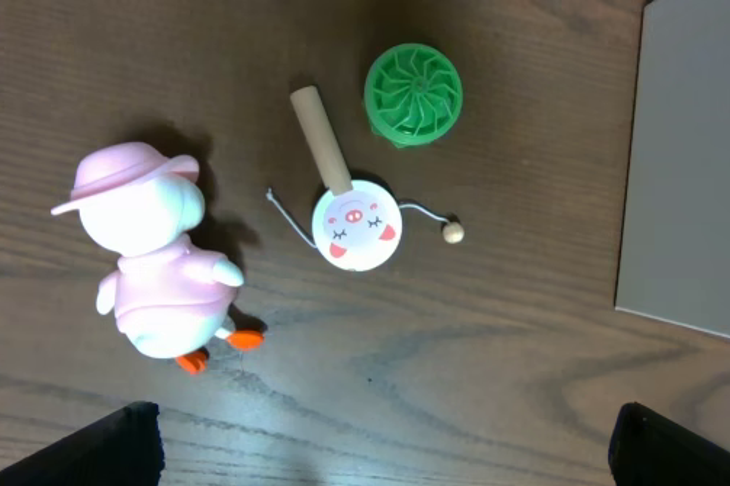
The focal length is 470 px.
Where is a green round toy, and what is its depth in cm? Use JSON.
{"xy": [412, 96], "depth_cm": 23.9}
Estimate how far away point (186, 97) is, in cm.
25.2
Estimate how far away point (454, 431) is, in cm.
28.4
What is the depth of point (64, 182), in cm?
24.6
